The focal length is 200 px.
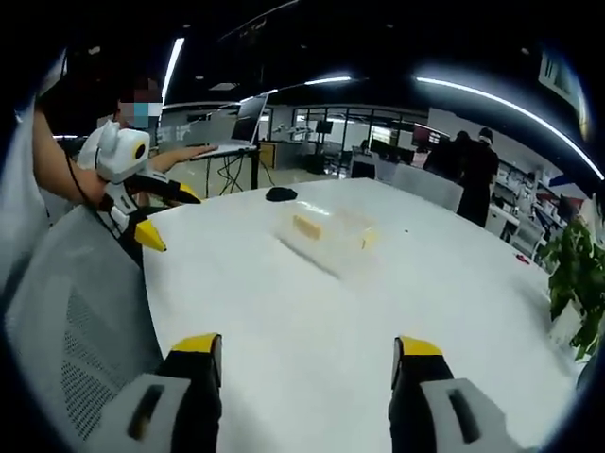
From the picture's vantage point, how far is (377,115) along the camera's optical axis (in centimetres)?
453.2

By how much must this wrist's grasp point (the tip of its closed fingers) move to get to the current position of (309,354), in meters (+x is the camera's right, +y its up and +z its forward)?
(-0.005, -0.071, 0.068)

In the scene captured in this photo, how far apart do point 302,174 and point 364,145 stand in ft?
6.405

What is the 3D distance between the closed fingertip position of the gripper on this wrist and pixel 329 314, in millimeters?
131

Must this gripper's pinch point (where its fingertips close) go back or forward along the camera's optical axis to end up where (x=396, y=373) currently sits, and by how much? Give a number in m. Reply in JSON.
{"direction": "back", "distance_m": 0.051}

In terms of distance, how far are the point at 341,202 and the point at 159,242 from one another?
57.0 cm

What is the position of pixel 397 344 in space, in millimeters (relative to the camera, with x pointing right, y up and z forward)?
(56, -62, 97)

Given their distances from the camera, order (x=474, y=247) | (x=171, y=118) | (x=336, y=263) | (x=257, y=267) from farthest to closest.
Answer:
(x=171, y=118) → (x=474, y=247) → (x=336, y=263) → (x=257, y=267)

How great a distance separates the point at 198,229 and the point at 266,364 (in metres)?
0.344

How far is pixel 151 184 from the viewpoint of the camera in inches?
9.67

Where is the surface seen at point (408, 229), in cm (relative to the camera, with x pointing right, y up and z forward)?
(31.1, 3.3, 53.1)

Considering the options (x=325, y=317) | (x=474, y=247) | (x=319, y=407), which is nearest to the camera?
(x=319, y=407)

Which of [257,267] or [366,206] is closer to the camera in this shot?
[257,267]

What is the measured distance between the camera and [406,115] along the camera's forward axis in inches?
161.28

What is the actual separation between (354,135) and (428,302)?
582.0 cm

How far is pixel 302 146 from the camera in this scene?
484.9 centimetres

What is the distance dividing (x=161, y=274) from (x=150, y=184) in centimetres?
15.1

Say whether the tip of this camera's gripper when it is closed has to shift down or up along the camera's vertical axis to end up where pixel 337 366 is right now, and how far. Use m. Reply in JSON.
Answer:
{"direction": "down", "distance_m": 0.081}

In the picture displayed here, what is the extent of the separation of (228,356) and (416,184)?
47.34 inches

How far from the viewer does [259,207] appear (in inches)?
21.67

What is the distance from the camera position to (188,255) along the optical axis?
32.5cm

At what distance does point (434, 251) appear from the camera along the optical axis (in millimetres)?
434

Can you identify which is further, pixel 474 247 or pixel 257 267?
pixel 474 247

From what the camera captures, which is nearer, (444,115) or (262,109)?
(262,109)

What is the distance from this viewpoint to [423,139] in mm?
2250

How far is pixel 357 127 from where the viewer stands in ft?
16.084

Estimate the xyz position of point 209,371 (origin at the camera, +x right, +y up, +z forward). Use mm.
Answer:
(-41, -57, 67)
